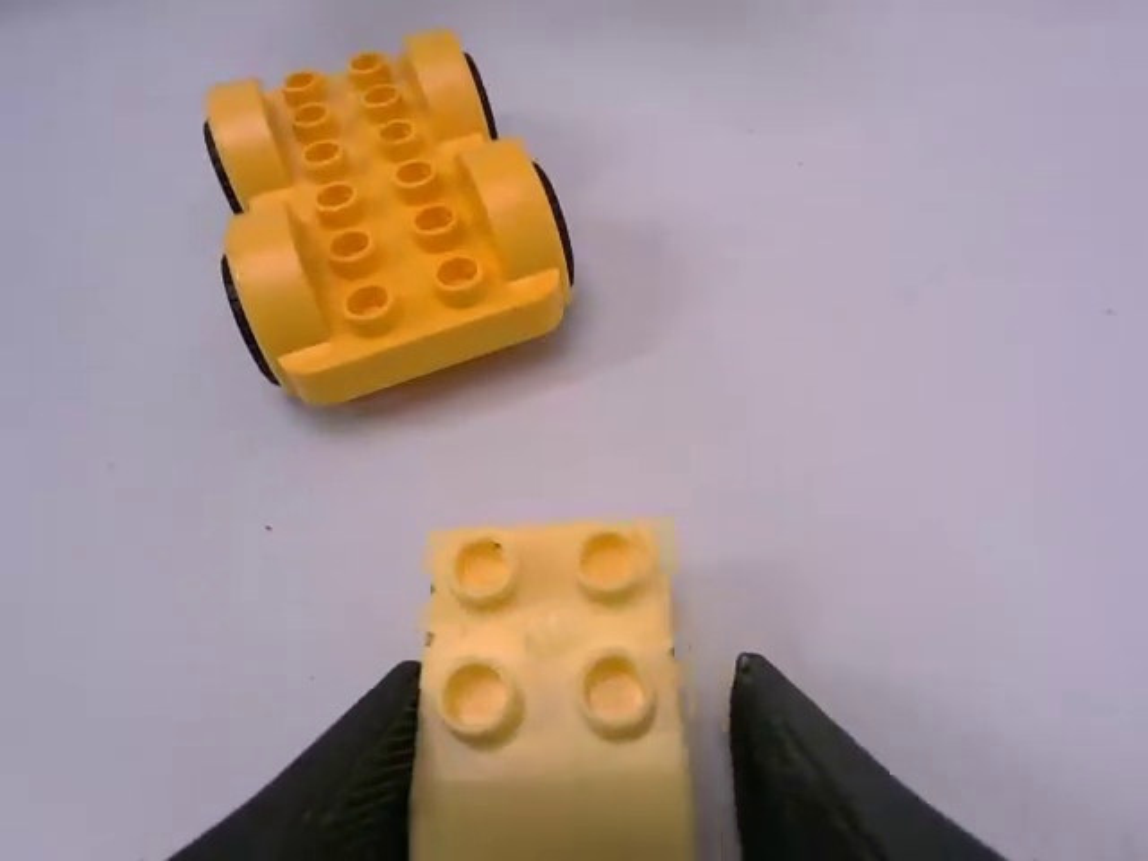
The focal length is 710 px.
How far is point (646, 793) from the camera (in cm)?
8.0
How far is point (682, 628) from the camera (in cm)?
10.8
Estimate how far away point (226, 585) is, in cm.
11.8
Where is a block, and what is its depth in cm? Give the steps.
Location: (551, 757)
Opposite edges: (422, 691), (680, 691)
Apparent span = 680 - 422 = 258 px
Real span ≈ 3.1 cm
Depth = focal length * real span / apparent span = 710 * 3.1 / 258 = 8.5 cm
